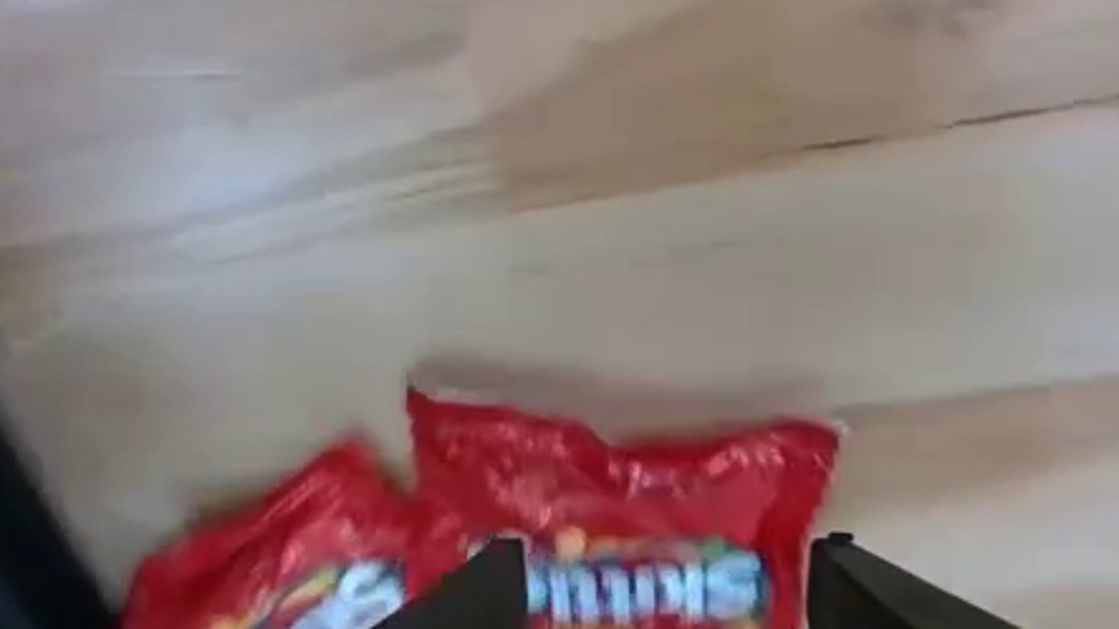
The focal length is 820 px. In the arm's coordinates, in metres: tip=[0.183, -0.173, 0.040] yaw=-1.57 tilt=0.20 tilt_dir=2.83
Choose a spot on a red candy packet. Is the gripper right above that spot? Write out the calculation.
Red candy packet: at (665, 521)
Going straight down, the gripper lands at: (667, 399)
Offset right in the image ≈ 0.000 m
Offset up in the image ≈ -0.020 m
Image right, in the arm's axes = (cos(yaw), sin(yaw)) = (cos(-1.57), sin(-1.57)) = (0.001, -1.000)
Image up, in the arm's axes = (-sin(yaw), cos(yaw)) = (1.000, 0.001)
Move = offset right × image right + offset up × image up = 0.000 × (0.001, -1.000) + (-0.020) × (1.000, 0.001) = (-0.020, 0.000) m
New position = tip + move = (0.183, -0.173) + (-0.020, 0.000) = (0.163, -0.173) m
Distance to move = √((-0.020)² + 0.000²) = 0.02000 m
Lined up (within 0.02 m)? 0.02000 ≥ 0.02, so no
